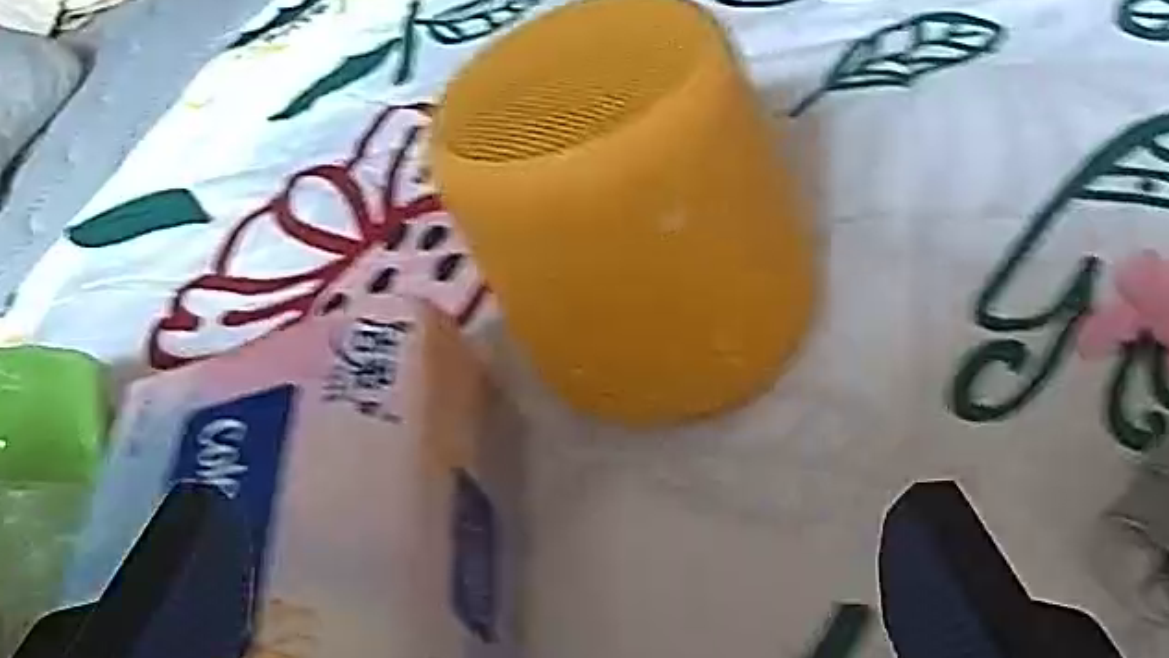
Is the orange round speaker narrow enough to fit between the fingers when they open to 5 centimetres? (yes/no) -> no
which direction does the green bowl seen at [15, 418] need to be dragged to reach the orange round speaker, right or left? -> right
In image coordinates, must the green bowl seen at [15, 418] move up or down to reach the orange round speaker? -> up
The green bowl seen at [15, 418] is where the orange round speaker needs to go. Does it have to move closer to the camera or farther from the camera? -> farther
